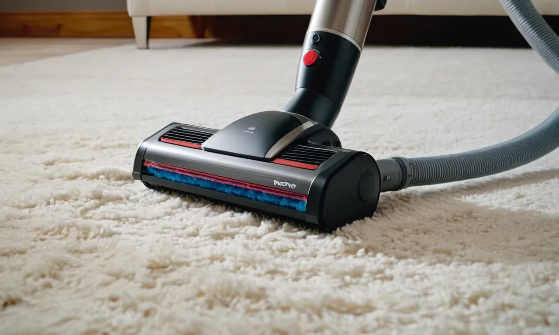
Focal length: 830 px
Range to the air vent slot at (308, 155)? 95.6 cm.
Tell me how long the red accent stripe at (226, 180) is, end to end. 19.6 cm.
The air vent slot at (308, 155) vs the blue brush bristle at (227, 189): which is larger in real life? The blue brush bristle.
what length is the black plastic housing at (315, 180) 28.2 cm.
